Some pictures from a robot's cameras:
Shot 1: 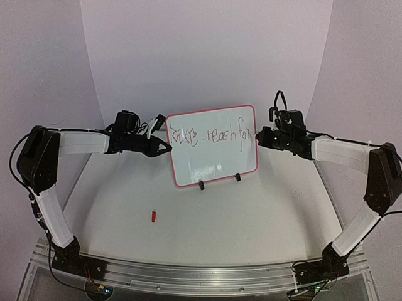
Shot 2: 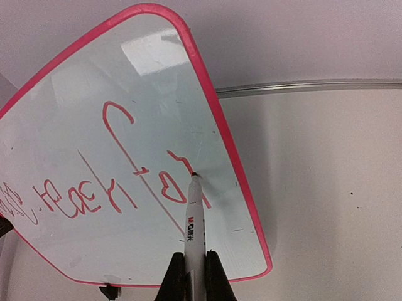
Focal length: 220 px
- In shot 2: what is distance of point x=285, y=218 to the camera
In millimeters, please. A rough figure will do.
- Somewhere near 264 mm.
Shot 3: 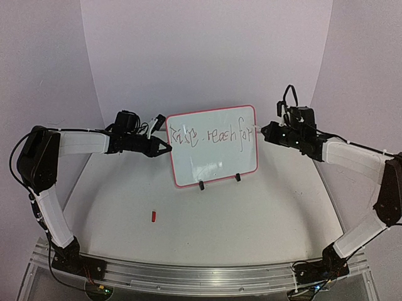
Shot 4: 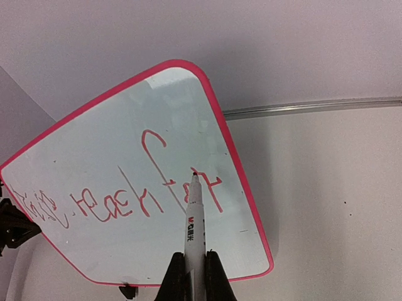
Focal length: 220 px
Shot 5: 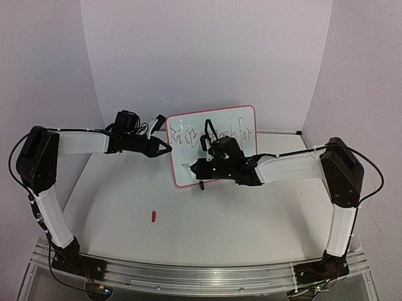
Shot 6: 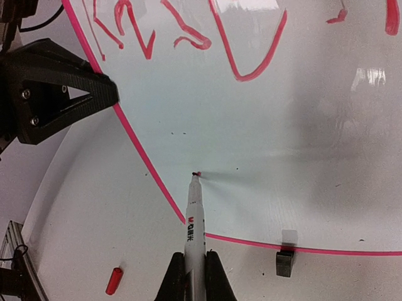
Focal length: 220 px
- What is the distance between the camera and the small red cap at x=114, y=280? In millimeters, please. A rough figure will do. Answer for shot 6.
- Somewhere near 239 mm.
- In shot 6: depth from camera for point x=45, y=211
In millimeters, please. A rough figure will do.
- Estimated at 403 mm.
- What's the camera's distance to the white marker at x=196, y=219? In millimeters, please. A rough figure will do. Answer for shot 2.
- About 107 mm from the camera.
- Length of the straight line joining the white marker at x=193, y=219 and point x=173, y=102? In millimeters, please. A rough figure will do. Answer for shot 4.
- That's roughly 88 mm.
